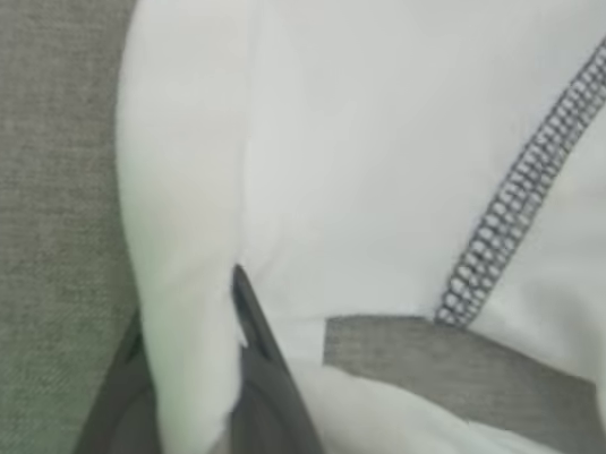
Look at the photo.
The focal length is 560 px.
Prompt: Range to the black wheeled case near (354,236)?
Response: I can't answer that: there isn't a black wheeled case in the photo.

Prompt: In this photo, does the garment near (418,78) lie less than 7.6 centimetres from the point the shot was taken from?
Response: no

